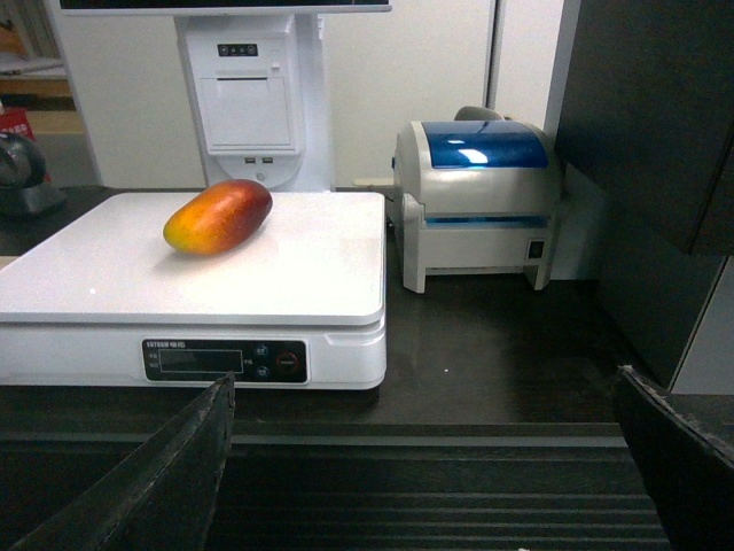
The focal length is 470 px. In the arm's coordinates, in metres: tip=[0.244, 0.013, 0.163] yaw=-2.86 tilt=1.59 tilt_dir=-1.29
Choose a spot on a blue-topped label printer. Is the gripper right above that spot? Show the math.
Blue-topped label printer: pixel (482, 201)
Going straight down, the gripper lands: below the image
Error right in the image ≈ 0.097 m
Error up in the image ≈ 0.401 m
Image right, in the arm's axes = (cos(yaw), sin(yaw)) = (cos(-2.86), sin(-2.86)) = (-0.961, -0.278)
Image up, in the arm's axes = (-sin(yaw), cos(yaw)) = (0.278, -0.961)
Move = error right × image right + error up × image up = 0.097 × (-0.961, -0.278) + 0.401 × (0.278, -0.961) = (0.018, -0.412) m
Goal = tip + move = (0.244, 0.013) + (0.018, -0.412) = (0.262, -0.399) m
Distance to move = √(0.018² + (-0.412)²) = 0.412 m
Lined up (within 0.02 m)? 0.412 ≥ 0.02, so no
